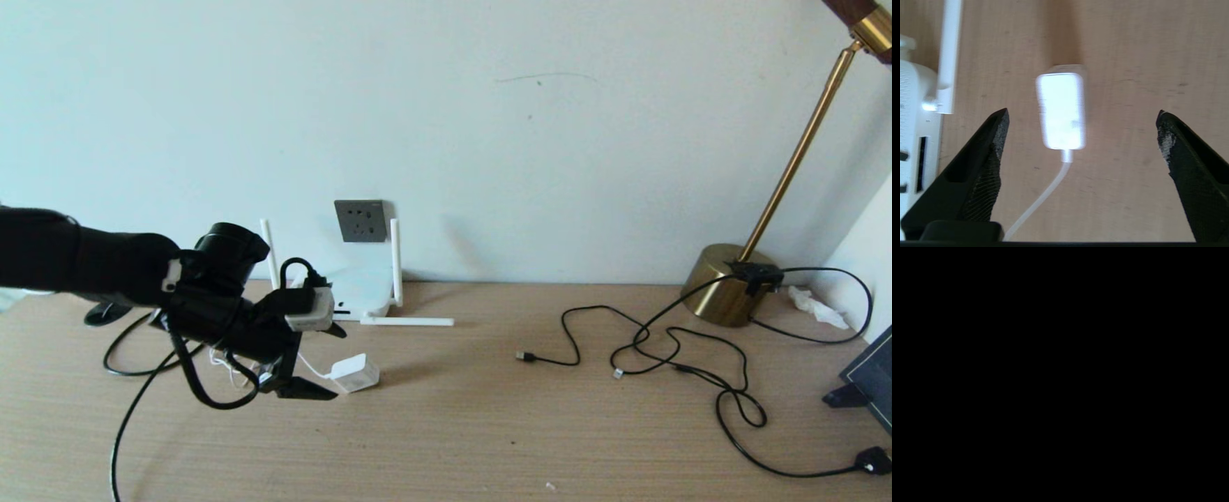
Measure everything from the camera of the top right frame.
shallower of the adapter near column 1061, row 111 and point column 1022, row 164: the adapter near column 1061, row 111
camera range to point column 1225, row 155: 18.4 centimetres
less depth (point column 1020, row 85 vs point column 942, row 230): point column 942, row 230
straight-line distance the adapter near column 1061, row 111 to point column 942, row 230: 10.3 centimetres
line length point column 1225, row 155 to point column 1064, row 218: 15.2 centimetres
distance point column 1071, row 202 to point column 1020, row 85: 12.1 centimetres
